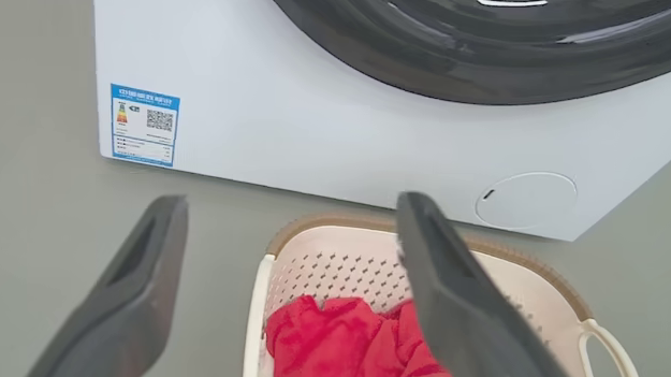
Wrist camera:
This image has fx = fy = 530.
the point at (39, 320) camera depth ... 49.0 cm
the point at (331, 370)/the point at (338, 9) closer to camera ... The point at (338, 9)
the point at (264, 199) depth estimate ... 68.0 cm
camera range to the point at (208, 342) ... 53.8 cm
